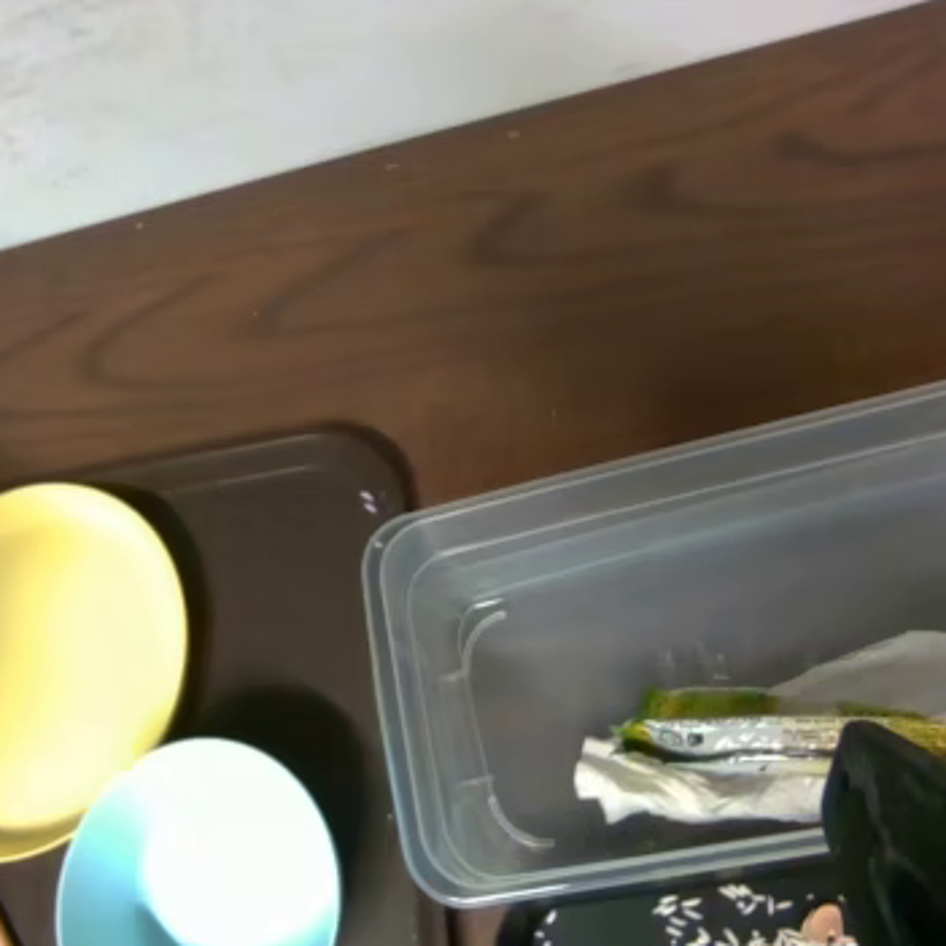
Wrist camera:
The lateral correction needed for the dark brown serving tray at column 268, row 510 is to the left.
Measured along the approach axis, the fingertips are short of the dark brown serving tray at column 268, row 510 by 13.0 in.
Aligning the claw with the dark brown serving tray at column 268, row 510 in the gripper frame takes 2.4 in to the left and 5.2 in down.
